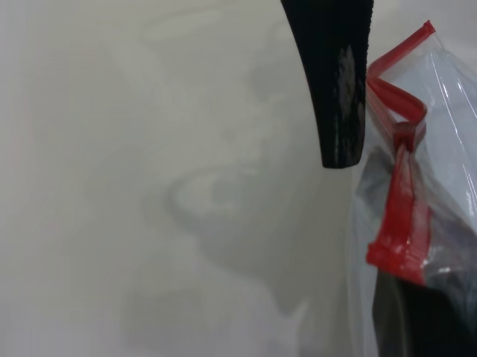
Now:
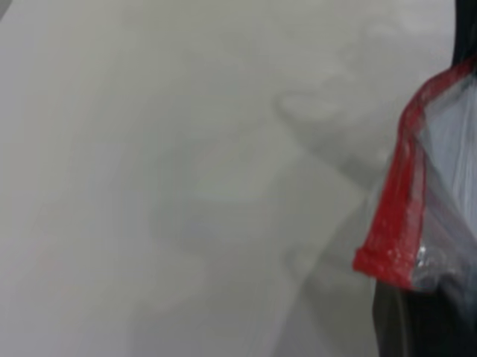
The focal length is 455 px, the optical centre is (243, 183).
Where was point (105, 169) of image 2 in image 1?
out of view
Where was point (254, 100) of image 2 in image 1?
[141, 186]
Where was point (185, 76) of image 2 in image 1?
[54, 174]
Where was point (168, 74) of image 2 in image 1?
[32, 177]
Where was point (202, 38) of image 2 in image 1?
[69, 116]
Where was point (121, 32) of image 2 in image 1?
out of view
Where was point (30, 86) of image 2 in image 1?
out of view
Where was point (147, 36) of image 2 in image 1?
[2, 131]
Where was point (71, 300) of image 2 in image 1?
out of view
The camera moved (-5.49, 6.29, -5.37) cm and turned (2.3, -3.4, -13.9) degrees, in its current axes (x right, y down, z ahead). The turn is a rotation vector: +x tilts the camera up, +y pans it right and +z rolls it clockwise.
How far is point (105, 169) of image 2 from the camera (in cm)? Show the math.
Match in image 1: out of view, so can't triangulate
Depth: about 29.0 cm
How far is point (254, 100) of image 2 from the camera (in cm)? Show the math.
Match in image 1: (141, 186)
Lens distortion: small
Without the rotation = (141, 186) rotated by (-2.3, 3.4, 13.9) degrees = (169, 183)
Parallax in x = 169 - 254 = -85 px
Pixels from centre = 169 - 243 = -74 px
Depth = (focal length * move right - pixels from centre * move ahead) / parallax = (455 * (-5.49) - (-74) * (-5.37)) / (-85) = (-2497.95 - 397.38) / (-85) = -2895.33 / (-85) = 34.1 cm
